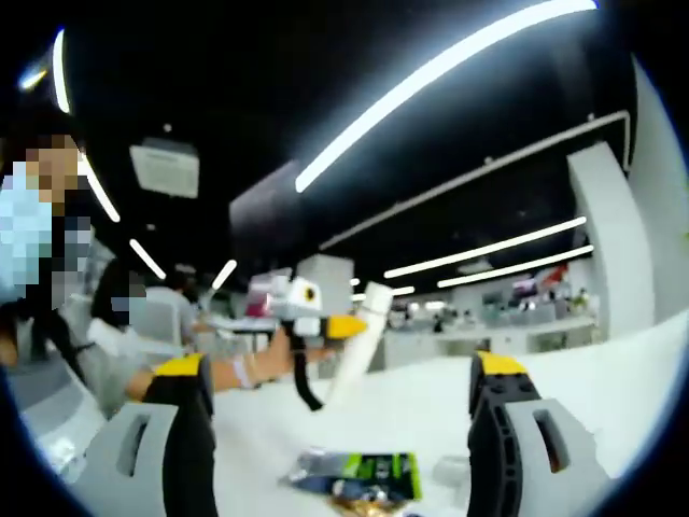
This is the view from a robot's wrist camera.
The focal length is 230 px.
Query: checking depth order, the surface at (458, 184) or the surface at (498, 210) nearer the camera?
Result: the surface at (458, 184)
Query: So how far is the surface at (176, 156) from the surface at (465, 234)?
Result: 16.1 feet
Query: how far between the surface at (435, 347) and the surface at (458, 184)
Result: 7.1 feet
Query: Order the surface at (392, 185) and the surface at (406, 279) by distance to the camera: which is closest?
Result: the surface at (392, 185)
Query: Any idea how far the surface at (406, 279) is from the surface at (392, 185)?
Result: 11.2 feet
Query: Who's farther from the camera here, the surface at (176, 156) or the surface at (465, 234)?
Result: the surface at (465, 234)
Query: distance camera the surface at (435, 347)
Result: 8.5 feet
